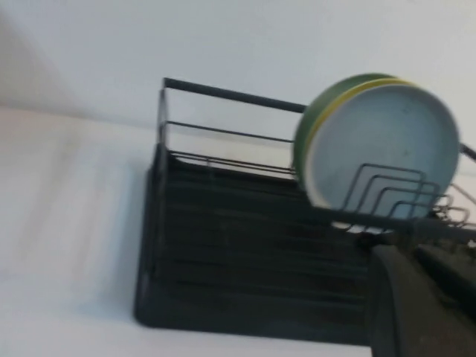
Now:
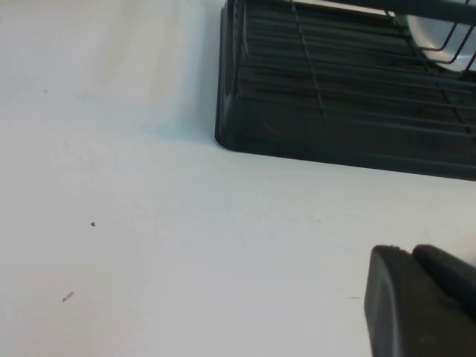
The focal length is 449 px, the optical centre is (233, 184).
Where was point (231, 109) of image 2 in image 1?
[148, 290]
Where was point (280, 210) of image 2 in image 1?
out of view
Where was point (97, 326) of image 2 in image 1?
out of view
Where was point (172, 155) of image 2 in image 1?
[87, 337]
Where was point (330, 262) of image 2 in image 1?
out of view
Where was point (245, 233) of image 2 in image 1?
out of view
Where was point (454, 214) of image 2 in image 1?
out of view
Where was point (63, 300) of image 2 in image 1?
out of view
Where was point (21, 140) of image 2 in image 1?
out of view
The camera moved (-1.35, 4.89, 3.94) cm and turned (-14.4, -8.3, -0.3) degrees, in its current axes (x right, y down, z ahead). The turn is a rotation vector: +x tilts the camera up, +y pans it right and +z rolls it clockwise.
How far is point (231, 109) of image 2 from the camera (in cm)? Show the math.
Same point in image 1: (148, 290)
Lens distortion: small
Without the rotation = (148, 290) rotated by (14.4, 8.3, 0.3) degrees = (215, 174)
Shift in y = 174 - 109 = 65 px
Pixels from centre = 174 - 184 = -10 px
Depth = (focal length * move down - pixels from centre * move ahead) / shift = (449 * 4.89 - (-10) * 3.94) / 65 = (2195.61 - (-39.4)) / 65 = 2235.01 / 65 = 34.4 cm
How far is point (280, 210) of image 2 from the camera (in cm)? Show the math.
Same point in image 1: out of view, so can't triangulate
Depth by eye ≈ 32.1 cm
